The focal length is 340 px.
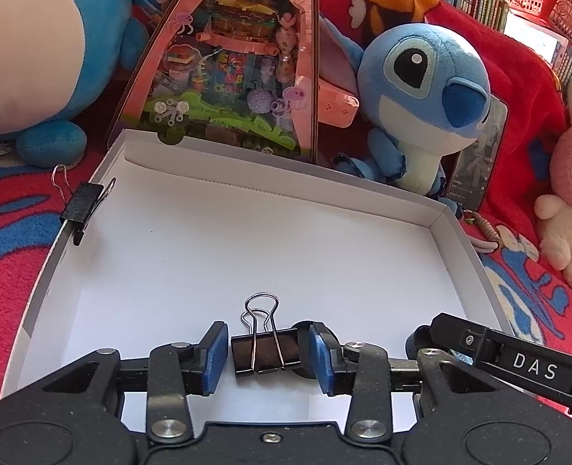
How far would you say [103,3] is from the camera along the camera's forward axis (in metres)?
0.173

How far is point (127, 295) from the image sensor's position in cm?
17.0

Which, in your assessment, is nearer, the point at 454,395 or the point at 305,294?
the point at 454,395

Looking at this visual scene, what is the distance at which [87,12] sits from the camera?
0.540ft

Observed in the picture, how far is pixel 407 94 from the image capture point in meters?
0.254

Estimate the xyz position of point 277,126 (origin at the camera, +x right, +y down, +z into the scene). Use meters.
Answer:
(-0.006, -0.086, 0.269)

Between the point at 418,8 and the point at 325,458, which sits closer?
the point at 325,458

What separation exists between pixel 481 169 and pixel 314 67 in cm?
29.9

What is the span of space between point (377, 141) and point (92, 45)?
0.253m

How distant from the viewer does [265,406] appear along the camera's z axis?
155 mm

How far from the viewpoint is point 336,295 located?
22.6cm

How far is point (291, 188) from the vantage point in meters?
0.281

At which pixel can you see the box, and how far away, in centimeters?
(59, 242), 14.3 centimeters

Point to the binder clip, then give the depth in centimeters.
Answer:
[264, 355], 16.1 centimeters

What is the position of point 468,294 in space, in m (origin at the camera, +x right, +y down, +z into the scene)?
(0.159, 0.052, 0.262)

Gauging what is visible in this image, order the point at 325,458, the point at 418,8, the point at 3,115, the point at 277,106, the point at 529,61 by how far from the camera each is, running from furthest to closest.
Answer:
the point at 529,61, the point at 418,8, the point at 277,106, the point at 3,115, the point at 325,458

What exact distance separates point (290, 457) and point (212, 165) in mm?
235

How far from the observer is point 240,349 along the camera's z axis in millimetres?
159

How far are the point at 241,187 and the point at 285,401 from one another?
171 millimetres
